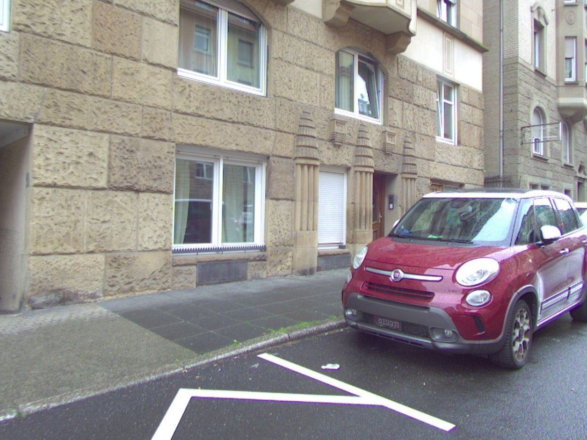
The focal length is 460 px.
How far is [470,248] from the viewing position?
4592 mm

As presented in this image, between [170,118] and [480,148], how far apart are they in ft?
35.8

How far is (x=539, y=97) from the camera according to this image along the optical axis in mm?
18448

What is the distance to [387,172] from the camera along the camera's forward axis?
11856 millimetres

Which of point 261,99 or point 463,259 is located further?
point 261,99

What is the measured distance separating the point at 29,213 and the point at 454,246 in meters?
5.00

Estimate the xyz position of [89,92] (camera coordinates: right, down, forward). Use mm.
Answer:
(-2786, -1670, 6031)

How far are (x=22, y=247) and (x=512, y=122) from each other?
1669 cm

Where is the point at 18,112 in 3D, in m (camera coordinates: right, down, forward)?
(-3.39, -1.26, 5.38)

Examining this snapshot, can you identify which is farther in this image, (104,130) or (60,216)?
(104,130)

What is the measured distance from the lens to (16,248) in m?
6.02

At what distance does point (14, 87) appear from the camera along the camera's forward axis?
533 centimetres

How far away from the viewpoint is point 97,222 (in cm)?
616

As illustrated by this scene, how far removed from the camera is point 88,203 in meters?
6.10

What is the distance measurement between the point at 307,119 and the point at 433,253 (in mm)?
5072

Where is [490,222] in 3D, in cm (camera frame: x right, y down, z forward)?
(285, 3, 708)

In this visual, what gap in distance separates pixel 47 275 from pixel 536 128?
1862 cm

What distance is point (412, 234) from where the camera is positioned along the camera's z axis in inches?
209

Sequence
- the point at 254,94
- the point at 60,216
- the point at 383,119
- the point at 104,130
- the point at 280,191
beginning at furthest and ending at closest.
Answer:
the point at 383,119 → the point at 280,191 → the point at 254,94 → the point at 104,130 → the point at 60,216

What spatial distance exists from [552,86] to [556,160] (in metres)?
2.87

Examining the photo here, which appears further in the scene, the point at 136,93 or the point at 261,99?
the point at 261,99

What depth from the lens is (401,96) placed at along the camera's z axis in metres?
11.6

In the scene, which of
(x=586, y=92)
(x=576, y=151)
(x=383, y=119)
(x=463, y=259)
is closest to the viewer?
(x=463, y=259)
